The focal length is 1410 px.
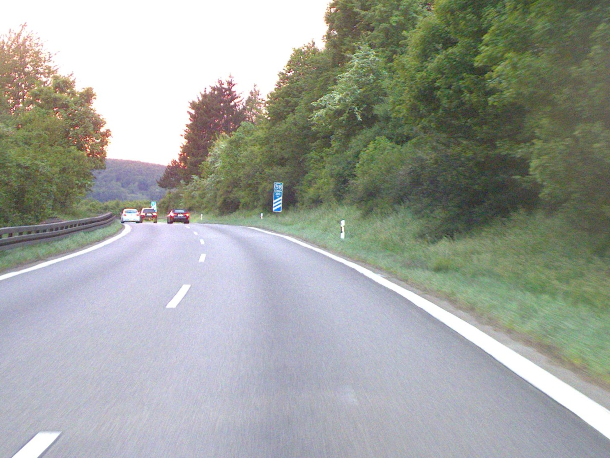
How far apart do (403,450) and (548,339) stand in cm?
722

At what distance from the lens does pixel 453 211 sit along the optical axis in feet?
151

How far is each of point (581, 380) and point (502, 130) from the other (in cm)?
2423

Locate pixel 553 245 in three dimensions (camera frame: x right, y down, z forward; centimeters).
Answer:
(541, 36, 3054)

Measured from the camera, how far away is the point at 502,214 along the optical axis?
38275 mm

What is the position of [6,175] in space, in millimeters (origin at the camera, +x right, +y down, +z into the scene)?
(-12546, -2249, 59320)

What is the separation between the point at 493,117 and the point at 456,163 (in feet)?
10.3

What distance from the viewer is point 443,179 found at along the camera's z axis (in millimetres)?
50958

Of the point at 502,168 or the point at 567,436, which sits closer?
the point at 567,436

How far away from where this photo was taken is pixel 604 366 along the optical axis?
509 inches

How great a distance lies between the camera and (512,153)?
120 feet

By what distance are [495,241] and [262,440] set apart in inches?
1006

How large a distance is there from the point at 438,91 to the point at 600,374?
27.0m

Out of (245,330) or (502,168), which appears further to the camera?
(502,168)

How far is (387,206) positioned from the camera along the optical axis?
198 ft

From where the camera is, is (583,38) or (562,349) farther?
(583,38)

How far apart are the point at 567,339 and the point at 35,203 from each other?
188ft

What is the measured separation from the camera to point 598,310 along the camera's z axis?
56.4ft

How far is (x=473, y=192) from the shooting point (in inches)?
1657

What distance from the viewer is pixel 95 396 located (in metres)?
11.0

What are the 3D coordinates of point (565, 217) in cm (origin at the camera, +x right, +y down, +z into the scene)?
(556, -25, 3008)

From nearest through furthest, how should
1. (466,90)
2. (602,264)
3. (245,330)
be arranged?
(245,330) < (602,264) < (466,90)

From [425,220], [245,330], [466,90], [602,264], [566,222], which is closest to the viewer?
[245,330]
